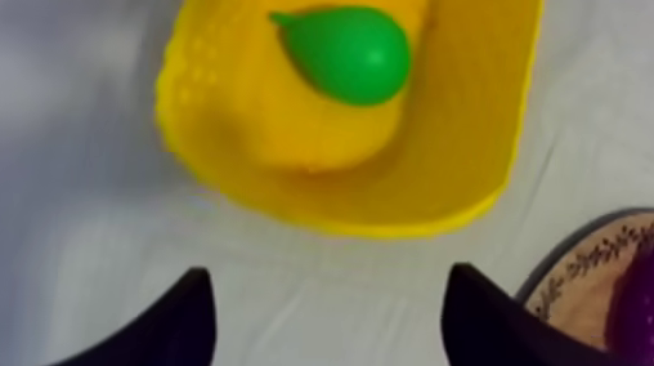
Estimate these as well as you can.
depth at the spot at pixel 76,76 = 13 in
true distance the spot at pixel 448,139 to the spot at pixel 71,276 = 11 in
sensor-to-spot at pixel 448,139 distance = 12 in
